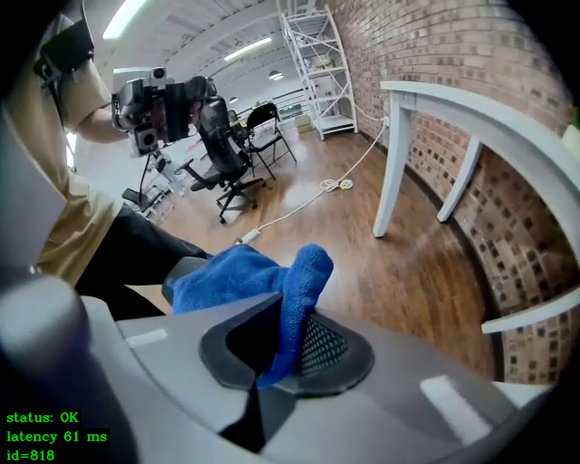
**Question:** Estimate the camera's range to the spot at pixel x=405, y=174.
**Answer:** 995 millimetres

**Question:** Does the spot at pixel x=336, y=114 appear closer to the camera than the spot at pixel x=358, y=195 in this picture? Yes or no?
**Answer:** No

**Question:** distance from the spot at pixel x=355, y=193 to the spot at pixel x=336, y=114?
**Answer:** 2395 millimetres

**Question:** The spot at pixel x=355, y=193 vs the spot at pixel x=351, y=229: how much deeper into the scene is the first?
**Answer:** 188 millimetres

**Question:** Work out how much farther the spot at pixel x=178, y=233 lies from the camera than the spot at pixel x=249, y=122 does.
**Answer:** 527 millimetres

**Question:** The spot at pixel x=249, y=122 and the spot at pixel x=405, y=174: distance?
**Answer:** 1546 millimetres

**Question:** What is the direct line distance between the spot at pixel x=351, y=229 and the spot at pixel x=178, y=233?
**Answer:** 2144 millimetres

